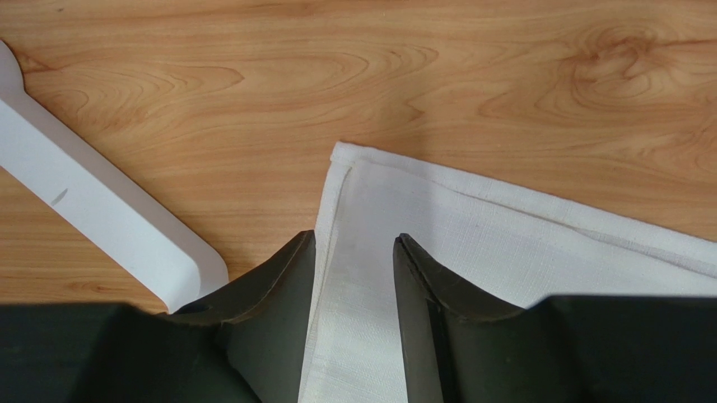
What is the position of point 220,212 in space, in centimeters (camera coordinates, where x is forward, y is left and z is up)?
(18.8, 7.0, -0.6)

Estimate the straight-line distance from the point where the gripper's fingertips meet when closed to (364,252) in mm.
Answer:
30

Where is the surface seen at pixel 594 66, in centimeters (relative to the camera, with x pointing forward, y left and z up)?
(15.6, -10.5, 5.8)

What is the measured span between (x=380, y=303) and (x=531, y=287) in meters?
0.07

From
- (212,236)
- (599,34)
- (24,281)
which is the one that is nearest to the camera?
(599,34)

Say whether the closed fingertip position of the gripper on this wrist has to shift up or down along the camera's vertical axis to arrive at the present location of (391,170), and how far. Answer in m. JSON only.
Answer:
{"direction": "up", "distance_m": 0.031}

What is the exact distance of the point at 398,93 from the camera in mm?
169

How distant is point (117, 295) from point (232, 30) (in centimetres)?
15.8

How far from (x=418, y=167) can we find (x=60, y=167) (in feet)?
0.57

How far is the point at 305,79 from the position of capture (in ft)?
0.57

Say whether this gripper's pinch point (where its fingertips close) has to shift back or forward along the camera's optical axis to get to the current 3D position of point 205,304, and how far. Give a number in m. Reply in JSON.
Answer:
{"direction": "back", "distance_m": 0.073}

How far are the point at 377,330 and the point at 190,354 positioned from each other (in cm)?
14.6

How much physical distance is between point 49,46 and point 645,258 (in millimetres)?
316

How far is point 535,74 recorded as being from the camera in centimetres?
16.0

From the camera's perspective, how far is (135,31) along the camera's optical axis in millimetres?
184

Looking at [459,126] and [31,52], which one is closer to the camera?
[459,126]

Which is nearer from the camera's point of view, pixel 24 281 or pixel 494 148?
pixel 494 148

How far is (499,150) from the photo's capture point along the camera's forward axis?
16.5cm

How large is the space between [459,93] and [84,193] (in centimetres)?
18.7

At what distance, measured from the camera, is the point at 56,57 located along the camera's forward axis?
0.630ft

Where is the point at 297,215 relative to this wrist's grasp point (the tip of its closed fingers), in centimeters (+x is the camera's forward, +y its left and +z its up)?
(3.3, 2.8, 1.0)

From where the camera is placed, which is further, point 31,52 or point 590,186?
point 31,52

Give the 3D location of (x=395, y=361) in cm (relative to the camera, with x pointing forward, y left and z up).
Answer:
(18.2, -2.1, -8.2)

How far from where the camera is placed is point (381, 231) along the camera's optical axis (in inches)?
6.89

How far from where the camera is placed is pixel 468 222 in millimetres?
169

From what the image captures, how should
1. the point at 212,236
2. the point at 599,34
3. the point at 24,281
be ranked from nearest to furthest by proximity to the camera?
1. the point at 599,34
2. the point at 212,236
3. the point at 24,281

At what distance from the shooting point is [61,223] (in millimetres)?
203
